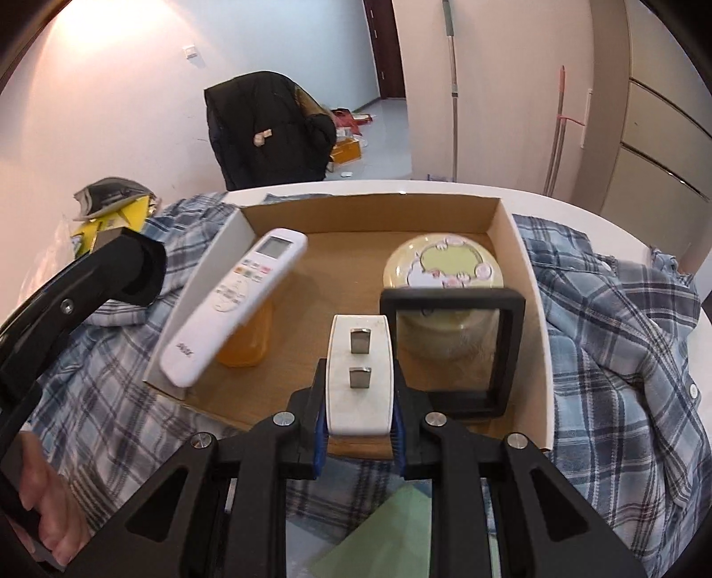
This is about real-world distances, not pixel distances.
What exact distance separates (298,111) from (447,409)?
132.7 centimetres

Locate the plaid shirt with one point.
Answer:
[623, 338]

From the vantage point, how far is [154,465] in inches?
5.36

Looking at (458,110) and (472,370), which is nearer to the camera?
(472,370)

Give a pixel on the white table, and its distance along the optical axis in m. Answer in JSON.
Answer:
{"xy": [577, 213], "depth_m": 0.232}

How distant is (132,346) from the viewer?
21.1 cm

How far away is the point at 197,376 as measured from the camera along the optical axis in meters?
0.143

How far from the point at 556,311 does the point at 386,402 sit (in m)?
0.159

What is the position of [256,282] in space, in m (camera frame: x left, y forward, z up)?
(0.067, 0.180, 0.010)

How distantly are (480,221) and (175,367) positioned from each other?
0.823ft

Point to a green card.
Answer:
(392,534)

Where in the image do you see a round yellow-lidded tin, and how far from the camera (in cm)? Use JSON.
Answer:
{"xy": [445, 267], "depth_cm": 14.3}

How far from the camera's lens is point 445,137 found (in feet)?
3.879

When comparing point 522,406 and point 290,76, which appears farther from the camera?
point 290,76

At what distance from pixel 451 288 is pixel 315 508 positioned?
139mm

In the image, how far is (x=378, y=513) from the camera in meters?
0.100

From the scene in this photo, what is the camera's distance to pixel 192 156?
1.391m

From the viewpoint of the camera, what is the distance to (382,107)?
3.021 metres

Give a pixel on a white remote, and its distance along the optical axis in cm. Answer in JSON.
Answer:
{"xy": [236, 307], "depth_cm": 16.7}

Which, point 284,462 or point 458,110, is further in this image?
point 458,110

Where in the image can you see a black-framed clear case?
(450,347)

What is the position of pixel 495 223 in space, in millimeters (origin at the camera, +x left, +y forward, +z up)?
(-114, 194, 59)

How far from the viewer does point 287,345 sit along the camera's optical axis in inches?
7.32
